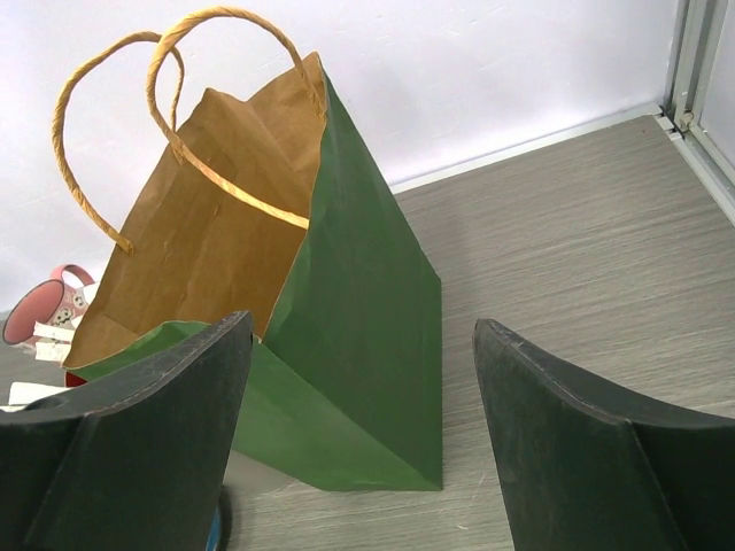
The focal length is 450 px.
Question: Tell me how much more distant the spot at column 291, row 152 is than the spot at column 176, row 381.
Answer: Roughly 225 millimetres.

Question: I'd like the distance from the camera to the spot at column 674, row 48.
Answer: Roughly 484 millimetres.

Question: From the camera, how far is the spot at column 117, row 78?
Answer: Roughly 495 millimetres.

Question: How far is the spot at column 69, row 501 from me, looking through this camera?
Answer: Roughly 63 millimetres.

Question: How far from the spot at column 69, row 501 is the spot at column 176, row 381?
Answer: Roughly 32 millimetres.

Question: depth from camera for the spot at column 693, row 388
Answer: Roughly 337 millimetres.

